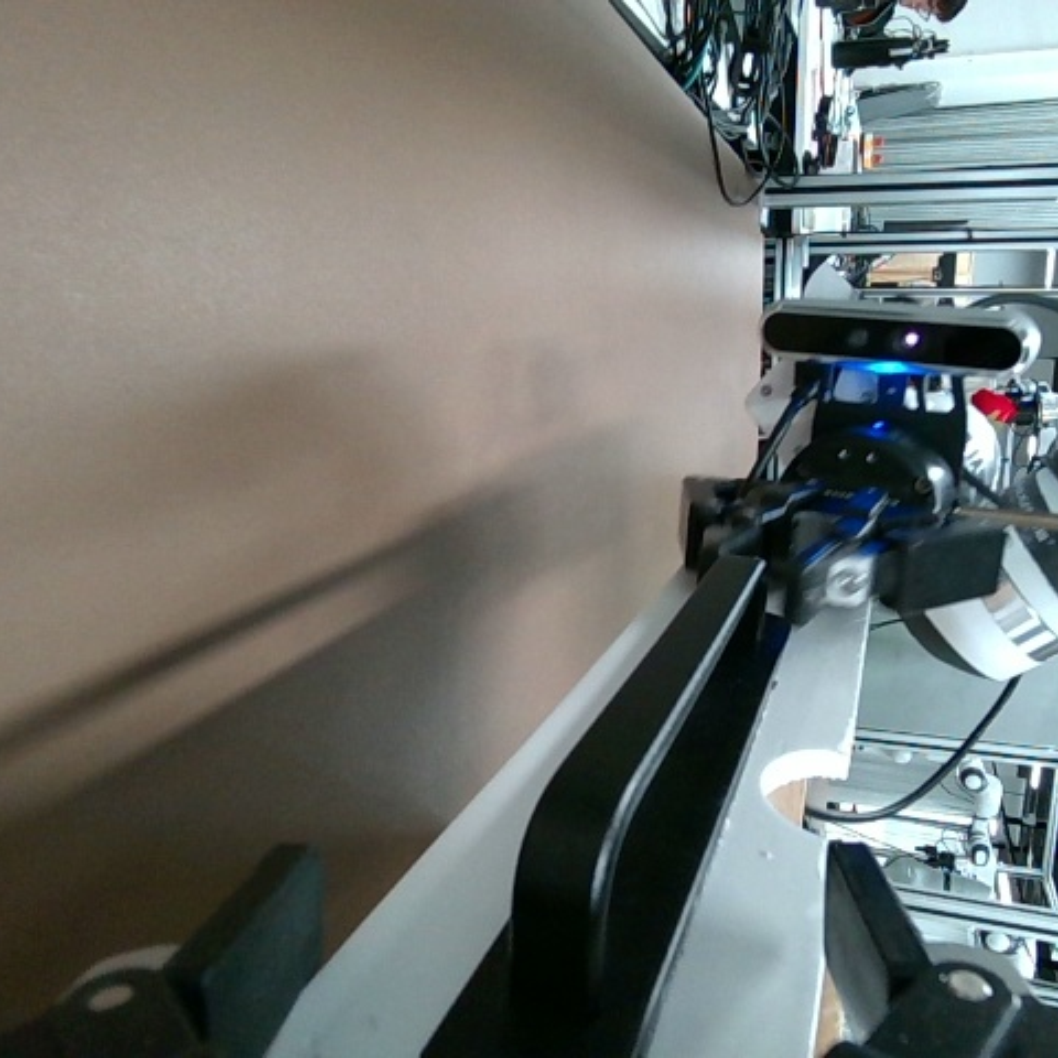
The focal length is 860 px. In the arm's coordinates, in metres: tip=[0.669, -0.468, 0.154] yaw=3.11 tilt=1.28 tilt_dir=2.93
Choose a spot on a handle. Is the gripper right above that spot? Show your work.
Handle: pixel (668, 730)
Spot straight below the gripper: (577, 861)
Offset right in the image ≈ 0.005 m
Offset up in the image ≈ 0.027 m
Image right, in the arm's axes = (cos(yaw), sin(yaw)) = (cos(3.11), sin(3.11)) = (-1.000, 0.032)
Image up, in the arm's axes = (-sin(yaw), cos(yaw)) = (-0.032, -1.000)
Move = offset right × image right + offset up × image up = 0.005 × (-1.000, 0.032) + 0.027 × (-0.032, -1.000) = (-0.006, -0.027) m
Target = tip + move = (0.669, -0.468) + (-0.006, -0.027) = (0.663, -0.495) m
Length of the move = √((-0.006)² + (-0.027)²) = 0.028 m
Lined up (within 0.02 m)? 0.028 ≥ 0.02, so no
